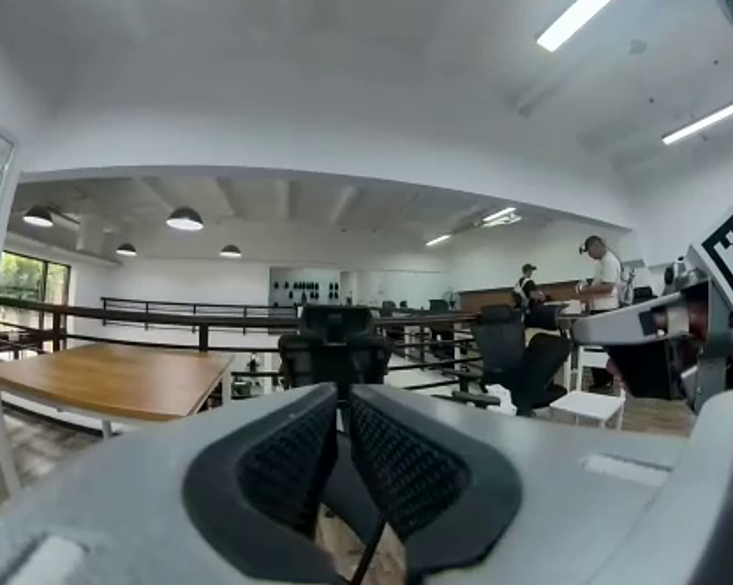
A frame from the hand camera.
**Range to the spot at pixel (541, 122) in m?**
2.86 m

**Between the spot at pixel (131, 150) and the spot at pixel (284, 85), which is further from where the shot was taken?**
the spot at pixel (284, 85)

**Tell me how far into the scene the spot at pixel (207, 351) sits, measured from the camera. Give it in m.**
1.71 m

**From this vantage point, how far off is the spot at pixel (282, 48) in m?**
1.86 m

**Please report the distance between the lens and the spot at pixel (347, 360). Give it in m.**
1.22 m

